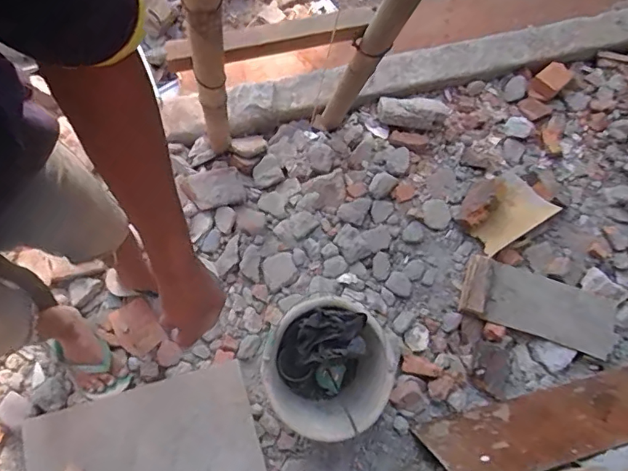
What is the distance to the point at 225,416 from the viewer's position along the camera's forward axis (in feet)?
3.65

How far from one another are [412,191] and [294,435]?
2.278 feet

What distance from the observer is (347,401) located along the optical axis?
1.11 m

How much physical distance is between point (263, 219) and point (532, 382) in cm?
77.5

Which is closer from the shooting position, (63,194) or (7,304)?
(63,194)

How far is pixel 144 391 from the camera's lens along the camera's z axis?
3.642 ft

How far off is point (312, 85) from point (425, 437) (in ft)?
3.07

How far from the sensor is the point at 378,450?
111.3 cm

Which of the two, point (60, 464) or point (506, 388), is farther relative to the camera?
point (506, 388)

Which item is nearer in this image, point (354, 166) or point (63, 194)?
point (63, 194)

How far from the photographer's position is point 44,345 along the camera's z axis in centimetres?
111.3

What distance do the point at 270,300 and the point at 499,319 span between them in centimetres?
57.2

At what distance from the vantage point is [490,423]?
42.30 inches

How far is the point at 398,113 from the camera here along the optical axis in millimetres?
1374

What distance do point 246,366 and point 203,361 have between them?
104 mm

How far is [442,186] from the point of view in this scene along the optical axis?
1.36m

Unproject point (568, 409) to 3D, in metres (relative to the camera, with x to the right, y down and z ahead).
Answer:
(0.529, 0.361, 1.049)

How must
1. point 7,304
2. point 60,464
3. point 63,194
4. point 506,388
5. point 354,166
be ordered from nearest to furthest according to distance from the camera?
point 63,194 → point 7,304 → point 60,464 → point 506,388 → point 354,166

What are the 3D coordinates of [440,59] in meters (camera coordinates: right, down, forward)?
(0.379, -0.529, 1.468)

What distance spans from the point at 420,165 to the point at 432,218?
0.17m

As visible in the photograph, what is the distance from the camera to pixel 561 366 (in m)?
1.22

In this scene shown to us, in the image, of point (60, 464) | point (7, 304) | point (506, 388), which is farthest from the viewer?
point (506, 388)

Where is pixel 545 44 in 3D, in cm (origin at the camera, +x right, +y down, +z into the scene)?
(68.2, -56.4, 145.6)
